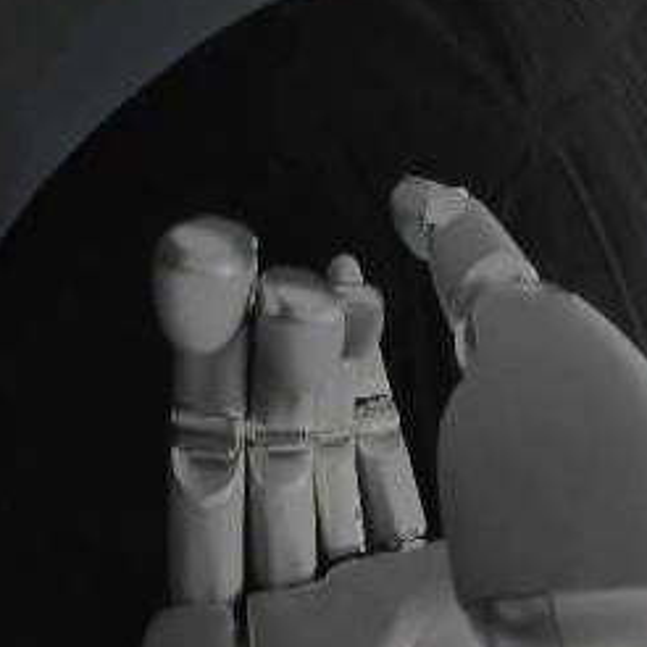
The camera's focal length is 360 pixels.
Prompt: Report the depth value at the point at (608, 198).
Response: 0.942 m.

Prompt: Is the point at (582, 272) further away from the camera than the point at (579, 22)? Answer yes or no.
Response: No.

Prompt: Which is farther out, the point at (645, 327) or the point at (635, 72)?
Response: The point at (635, 72).

Prompt: please estimate depth for the point at (579, 51)
Response: 0.984 m.

Prompt: Measure the straight-line distance from the point at (606, 172) to the point at (645, 327).
Response: 0.499 m.

